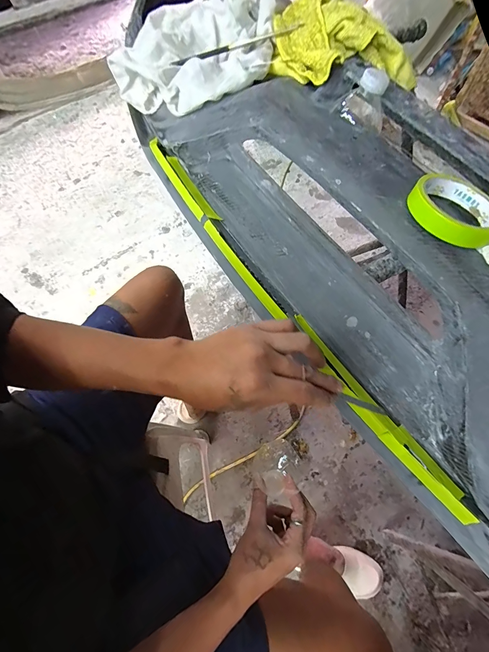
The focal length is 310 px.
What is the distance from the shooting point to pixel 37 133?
6.521ft

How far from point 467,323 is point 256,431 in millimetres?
847

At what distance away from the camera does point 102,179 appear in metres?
1.689

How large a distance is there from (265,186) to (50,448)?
425 millimetres

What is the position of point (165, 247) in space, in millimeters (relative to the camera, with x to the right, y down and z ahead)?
(-352, -349, 1414)

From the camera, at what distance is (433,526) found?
857mm

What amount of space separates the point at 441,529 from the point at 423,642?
10.63 inches

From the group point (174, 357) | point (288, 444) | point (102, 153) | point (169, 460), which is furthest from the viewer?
point (102, 153)

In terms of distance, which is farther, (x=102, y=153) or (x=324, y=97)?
(x=102, y=153)

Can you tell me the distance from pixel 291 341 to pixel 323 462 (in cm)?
84.5

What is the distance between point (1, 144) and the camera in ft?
6.557

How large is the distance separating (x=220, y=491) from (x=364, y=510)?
0.444m

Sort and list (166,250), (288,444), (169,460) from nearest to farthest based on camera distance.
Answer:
(169,460) < (288,444) < (166,250)

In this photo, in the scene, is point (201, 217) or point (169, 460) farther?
point (169, 460)

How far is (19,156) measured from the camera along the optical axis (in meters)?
1.893

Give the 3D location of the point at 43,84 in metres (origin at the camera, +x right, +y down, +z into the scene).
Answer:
(-1.235, -1.484, 2.024)

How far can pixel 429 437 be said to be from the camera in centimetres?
32.0

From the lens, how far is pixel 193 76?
0.429 metres

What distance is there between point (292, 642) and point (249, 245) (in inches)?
19.85

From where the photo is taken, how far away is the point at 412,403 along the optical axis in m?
0.326

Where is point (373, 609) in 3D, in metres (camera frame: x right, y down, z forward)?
(0.343, 0.754, 0.771)

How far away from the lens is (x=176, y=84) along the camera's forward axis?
455mm

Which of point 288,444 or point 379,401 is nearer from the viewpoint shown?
point 379,401
